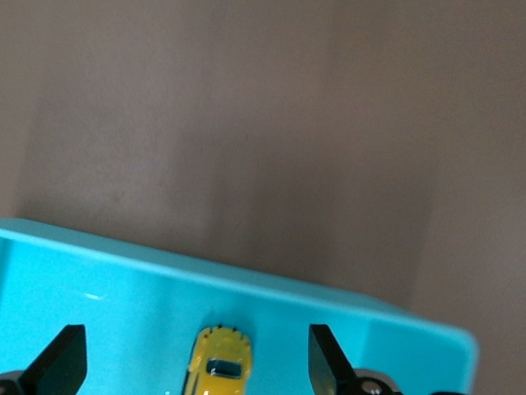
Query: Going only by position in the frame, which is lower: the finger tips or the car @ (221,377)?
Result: the car @ (221,377)
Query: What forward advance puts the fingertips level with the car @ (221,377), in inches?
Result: 3.1 in
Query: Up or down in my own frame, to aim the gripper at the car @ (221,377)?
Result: down
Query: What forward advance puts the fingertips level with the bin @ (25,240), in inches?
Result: 1.0 in
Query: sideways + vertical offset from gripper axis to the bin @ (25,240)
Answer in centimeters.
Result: 8.7 cm to the left, then 3.4 cm up
